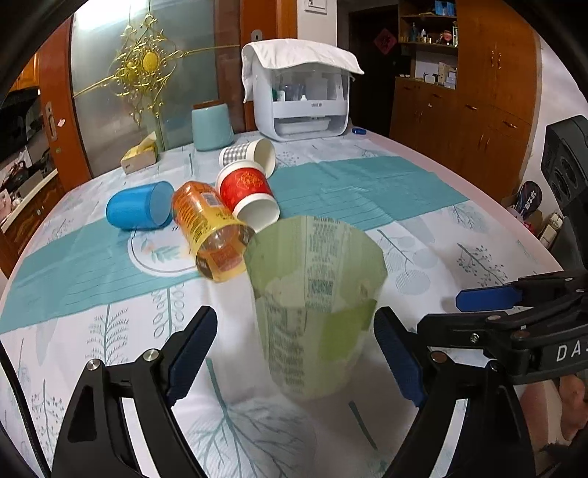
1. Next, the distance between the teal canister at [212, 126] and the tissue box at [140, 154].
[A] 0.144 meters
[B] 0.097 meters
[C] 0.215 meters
C
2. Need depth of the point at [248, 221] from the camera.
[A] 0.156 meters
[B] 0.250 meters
B
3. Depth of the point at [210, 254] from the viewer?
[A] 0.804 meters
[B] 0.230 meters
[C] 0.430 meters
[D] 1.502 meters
B
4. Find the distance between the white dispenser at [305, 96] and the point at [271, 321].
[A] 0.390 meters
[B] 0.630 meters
B
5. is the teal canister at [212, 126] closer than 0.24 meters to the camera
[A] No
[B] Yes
A
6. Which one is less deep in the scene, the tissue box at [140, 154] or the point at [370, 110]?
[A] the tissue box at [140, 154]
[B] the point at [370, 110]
A
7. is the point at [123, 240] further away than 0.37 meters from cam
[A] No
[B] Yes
A
